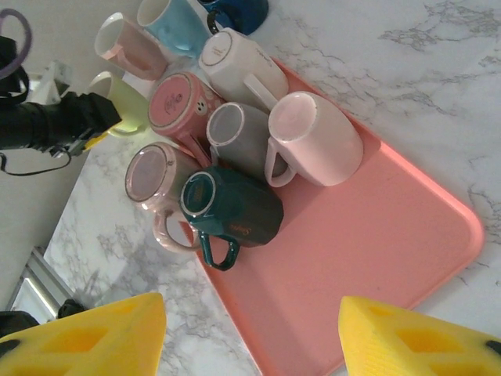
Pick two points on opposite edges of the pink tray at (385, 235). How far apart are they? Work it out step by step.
Actual size ≈ 26.8 cm
Edge pixels: (247, 344), (422, 172)
Size in pixels = √((422 - 247)² + (344 - 172)²) = 245 px
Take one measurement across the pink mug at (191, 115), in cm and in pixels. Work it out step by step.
Actual size ≈ 7.7 cm
Edge pixels: (174, 139), (211, 88)
Size in pixels = √((211 - 174)² + (139 - 88)²) = 63 px
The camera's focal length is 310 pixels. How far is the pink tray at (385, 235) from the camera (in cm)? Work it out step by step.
Distance = focal length × actual size / size in pixels = 310 × 26.8 / 245 = 33.9 cm
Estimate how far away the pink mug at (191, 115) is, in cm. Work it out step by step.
Distance = focal length × actual size / size in pixels = 310 × 7.7 / 63 = 37.9 cm
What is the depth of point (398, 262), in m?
0.300
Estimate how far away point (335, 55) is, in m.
0.408
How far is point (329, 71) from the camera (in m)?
0.407
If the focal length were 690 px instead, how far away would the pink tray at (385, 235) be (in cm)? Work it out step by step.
Distance = focal length × actual size / size in pixels = 690 × 26.8 / 245 = 75.5 cm
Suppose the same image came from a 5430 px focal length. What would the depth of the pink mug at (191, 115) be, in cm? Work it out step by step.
Distance = focal length × actual size / size in pixels = 5430 × 7.7 / 63 = 663.7 cm
